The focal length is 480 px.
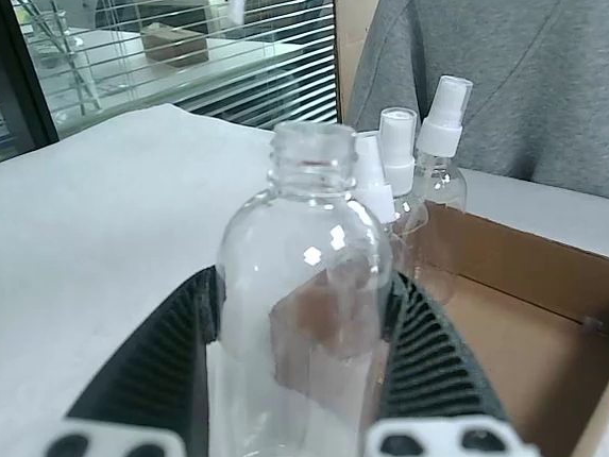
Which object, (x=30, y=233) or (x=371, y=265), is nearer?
(x=371, y=265)

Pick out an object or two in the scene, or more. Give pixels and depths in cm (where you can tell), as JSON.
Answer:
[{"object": "uncapped bottle", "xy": [306, 213]}, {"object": "blinds", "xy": [201, 48]}, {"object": "upright bottle", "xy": [305, 325], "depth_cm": 12.2}]

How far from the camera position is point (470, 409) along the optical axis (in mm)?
86

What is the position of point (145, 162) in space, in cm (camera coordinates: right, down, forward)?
(-22.1, -9.2, 66.4)

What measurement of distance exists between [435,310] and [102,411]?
0.245 ft

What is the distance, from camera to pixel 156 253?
44.8cm

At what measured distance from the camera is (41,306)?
15.05 inches

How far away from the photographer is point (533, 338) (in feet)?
1.084

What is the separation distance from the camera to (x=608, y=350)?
319 millimetres

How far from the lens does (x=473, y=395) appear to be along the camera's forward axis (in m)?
0.089

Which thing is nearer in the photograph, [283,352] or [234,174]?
[283,352]

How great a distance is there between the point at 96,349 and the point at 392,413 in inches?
11.91

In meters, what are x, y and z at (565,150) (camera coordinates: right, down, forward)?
(0.263, -0.079, 0.485)

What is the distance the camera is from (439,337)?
0.106m

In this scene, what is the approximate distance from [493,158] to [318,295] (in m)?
0.480

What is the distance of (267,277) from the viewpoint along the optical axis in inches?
4.71

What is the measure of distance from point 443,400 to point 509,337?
0.272m

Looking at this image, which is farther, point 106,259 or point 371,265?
point 106,259
